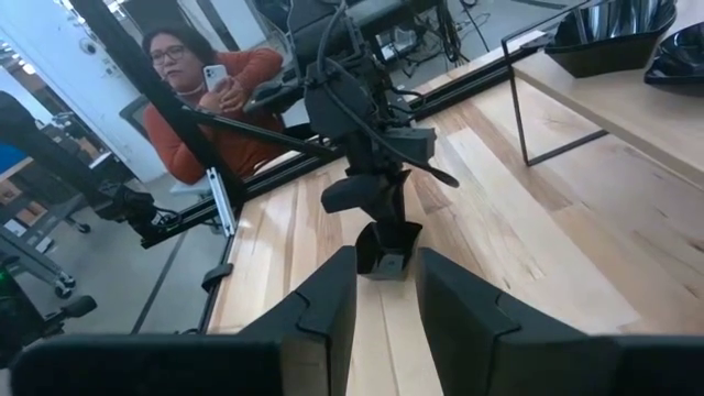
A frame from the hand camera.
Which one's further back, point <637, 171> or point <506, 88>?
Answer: Point <506, 88>.
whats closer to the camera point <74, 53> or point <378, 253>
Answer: Point <378, 253>.
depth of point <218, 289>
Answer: 59.9 centimetres.
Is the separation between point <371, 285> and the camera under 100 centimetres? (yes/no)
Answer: Yes.
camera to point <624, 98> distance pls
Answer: 29.0 centimetres.
